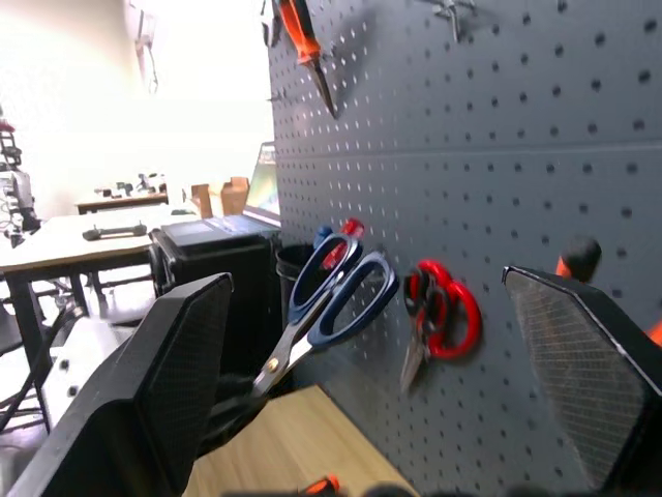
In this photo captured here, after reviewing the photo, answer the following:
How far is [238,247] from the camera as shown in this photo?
0.812 meters

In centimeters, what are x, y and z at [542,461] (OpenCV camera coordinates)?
(16.0, 15.8, 30.2)

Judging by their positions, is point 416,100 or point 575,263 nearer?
point 575,263

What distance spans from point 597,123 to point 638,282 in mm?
91

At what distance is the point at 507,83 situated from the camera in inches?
10.65

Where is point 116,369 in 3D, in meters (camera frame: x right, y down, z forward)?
(-0.035, 0.019, 0.066)

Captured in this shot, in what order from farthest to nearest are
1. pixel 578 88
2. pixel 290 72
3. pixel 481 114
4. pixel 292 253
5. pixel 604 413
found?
pixel 290 72, pixel 292 253, pixel 481 114, pixel 578 88, pixel 604 413

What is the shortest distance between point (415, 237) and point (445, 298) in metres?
0.070

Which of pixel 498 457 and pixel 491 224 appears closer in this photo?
pixel 491 224

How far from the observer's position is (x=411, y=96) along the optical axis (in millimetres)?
355

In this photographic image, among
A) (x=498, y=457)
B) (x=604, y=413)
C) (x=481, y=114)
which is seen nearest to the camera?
(x=604, y=413)

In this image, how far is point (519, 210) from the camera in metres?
0.280

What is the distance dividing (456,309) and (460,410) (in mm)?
102

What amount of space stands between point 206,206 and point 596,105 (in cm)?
134.3

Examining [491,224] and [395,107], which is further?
[395,107]

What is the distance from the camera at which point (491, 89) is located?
0.283 m

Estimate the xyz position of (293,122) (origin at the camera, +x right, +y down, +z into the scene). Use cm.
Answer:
(-5.1, -18.4, 58.5)

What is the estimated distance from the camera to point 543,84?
24.9 cm

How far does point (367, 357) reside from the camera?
511 millimetres

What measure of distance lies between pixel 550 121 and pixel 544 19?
0.195 ft

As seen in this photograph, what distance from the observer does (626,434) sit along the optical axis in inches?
2.54

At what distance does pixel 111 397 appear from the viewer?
0.199 feet
